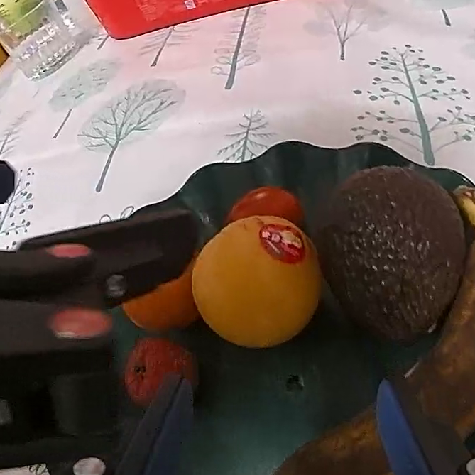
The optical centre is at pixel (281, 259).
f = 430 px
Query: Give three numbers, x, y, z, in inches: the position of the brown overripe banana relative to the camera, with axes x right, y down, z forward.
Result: (2.4, 1.6, 5.5)
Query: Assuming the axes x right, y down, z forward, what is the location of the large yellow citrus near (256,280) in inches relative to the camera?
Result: (-0.4, 0.1, 6.3)
